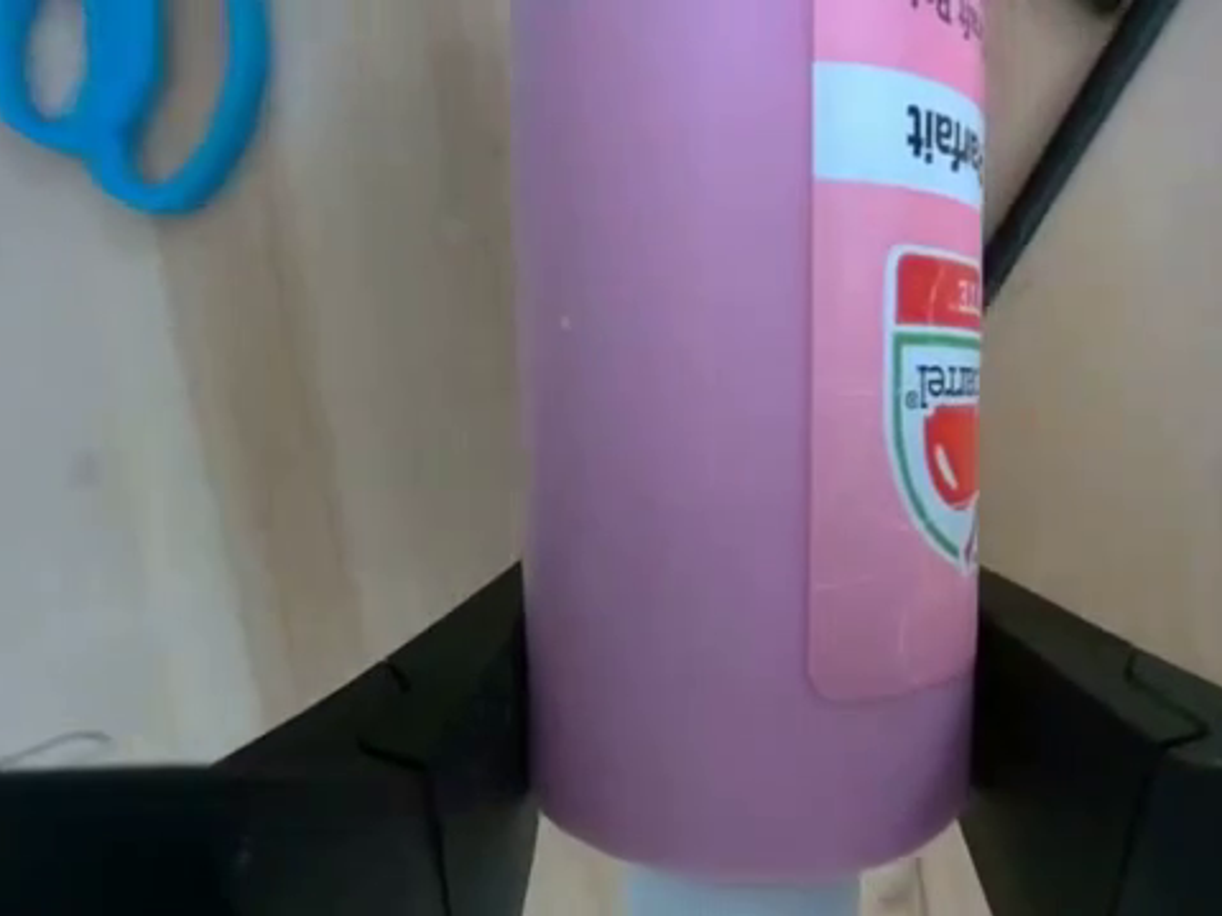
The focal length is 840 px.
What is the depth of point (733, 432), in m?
0.070
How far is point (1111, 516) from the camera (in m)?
0.124
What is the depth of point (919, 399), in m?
0.073
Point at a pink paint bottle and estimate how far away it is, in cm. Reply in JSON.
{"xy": [736, 406], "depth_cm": 7.0}
